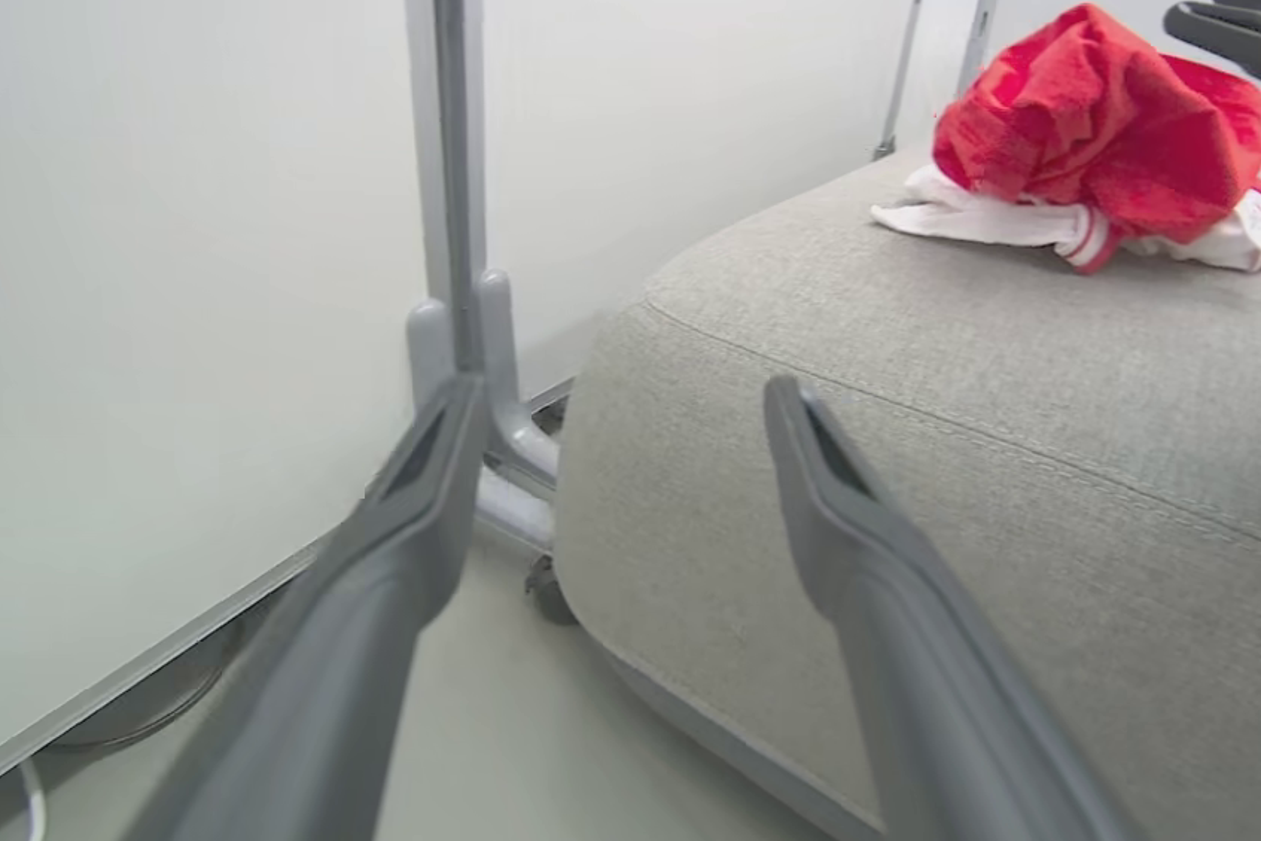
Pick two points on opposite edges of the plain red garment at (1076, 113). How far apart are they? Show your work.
Physical size ~ 13.3 cm
Edge pixels: (996, 58), (1223, 216)
Apparent size = sqrt((1223 - 996)**2 + (216 - 58)**2) = 277 px
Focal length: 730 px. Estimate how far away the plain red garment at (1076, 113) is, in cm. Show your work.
Distance = focal length * physical size / apparent size = 730 * 13.3 / 277 = 35.1 cm
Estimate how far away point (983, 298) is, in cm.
35.9
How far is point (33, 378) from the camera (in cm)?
37.4
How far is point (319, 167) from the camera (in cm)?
47.8
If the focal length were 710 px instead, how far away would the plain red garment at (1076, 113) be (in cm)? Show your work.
Distance = focal length * physical size / apparent size = 710 * 13.3 / 277 = 34.1 cm
